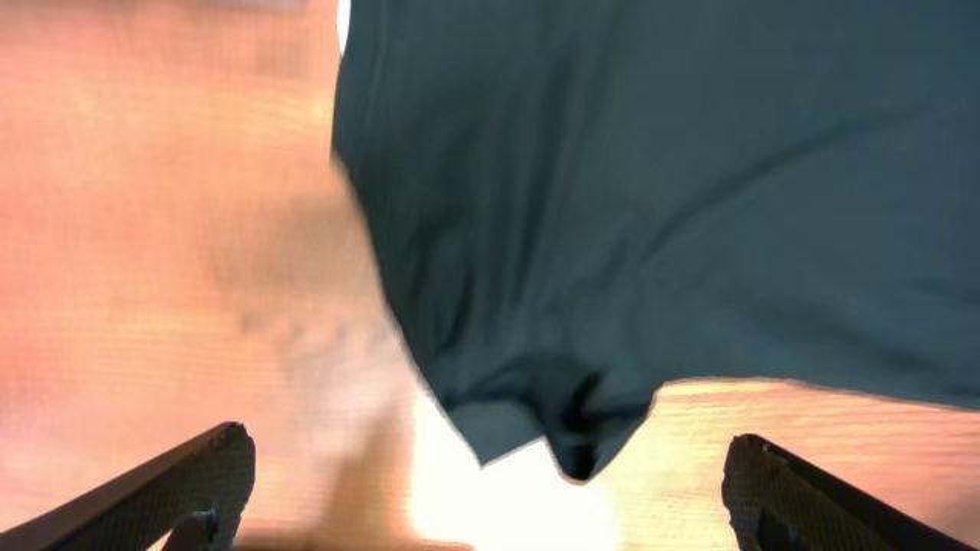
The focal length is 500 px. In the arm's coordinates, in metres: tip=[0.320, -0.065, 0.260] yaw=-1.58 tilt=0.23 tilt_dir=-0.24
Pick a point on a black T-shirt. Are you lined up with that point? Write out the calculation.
Black T-shirt: pixel (665, 176)
Going straight down, the gripper lands at: (470, 236)
Offset right in the picture ≈ 0.138 m
Offset up in the picture ≈ 0.044 m
Picture right, in the arm's axes = (cos(yaw), sin(yaw)) = (cos(-1.58), sin(-1.58)) = (-0.009, -1.000)
Picture up, in the arm's axes = (-sin(yaw), cos(yaw)) = (1.000, -0.009)
Move = offset right * picture right + offset up * picture up = 0.138 * (-0.009, -1.000) + 0.044 * (1.000, -0.009) = (0.043, -0.138) m
Goal = tip + move = (0.320, -0.065) + (0.043, -0.138) = (0.363, -0.203) m
Length of the move = sqrt(0.043^2 + (-0.138)^2) = 0.145 m
Lined up (within 0.02 m)? 0.145 >= 0.02, so no
